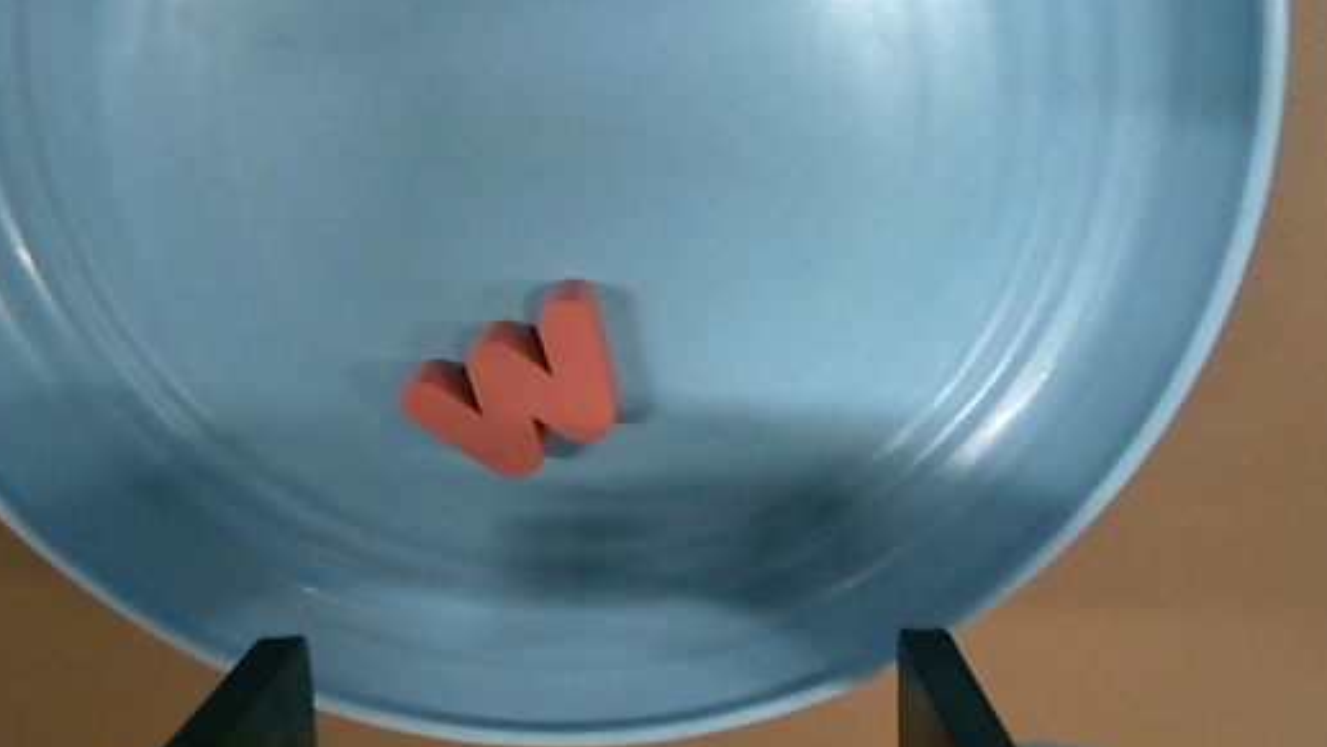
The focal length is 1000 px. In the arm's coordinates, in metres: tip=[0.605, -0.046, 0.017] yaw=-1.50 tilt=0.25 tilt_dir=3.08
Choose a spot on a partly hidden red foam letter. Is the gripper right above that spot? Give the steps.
Partly hidden red foam letter: at (527, 383)
Going straight down, the gripper lands at: (611, 610)
Offset right in the image ≈ -0.013 m
Offset up in the image ≈ 0.042 m
Image right, in the arm's axes = (cos(yaw), sin(yaw)) = (cos(-1.50), sin(-1.50)) = (0.071, -0.997)
Image up, in the arm's axes = (-sin(yaw), cos(yaw)) = (0.997, 0.071)
Move = offset right * image right + offset up * image up = -0.013 * (0.071, -0.997) + 0.042 * (0.997, 0.071) = (0.041, 0.016) m
Target = tip + move = (0.605, -0.046) + (0.041, 0.016) = (0.646, -0.030) m
Distance to move = sqrt(0.041^2 + 0.016^2) = 0.044 m
Lined up (within 0.02 m)? 0.044 >= 0.02, so no
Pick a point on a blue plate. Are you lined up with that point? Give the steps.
Blue plate: at (316, 11)
Going straight down, the gripper lands at: (611, 610)
Offset right in the image ≈ -0.041 m
Offset up in the image ≈ 0.100 m
Image right, in the arm's axes = (cos(yaw), sin(yaw)) = (cos(-1.50), sin(-1.50)) = (0.071, -0.997)
Image up, in the arm's axes = (-sin(yaw), cos(yaw)) = (0.997, 0.071)
Move = offset right * image right + offset up * image up = -0.041 * (0.071, -0.997) + 0.100 * (0.997, 0.071) = (0.097, 0.048) m
Target = tip + move = (0.605, -0.046) + (0.097, 0.048) = (0.702, 0.002) m
Distance to move = sqrt(0.097^2 + 0.048^2) = 0.108 m
Lined up (within 0.02 m)? 0.108 >= 0.02, so no
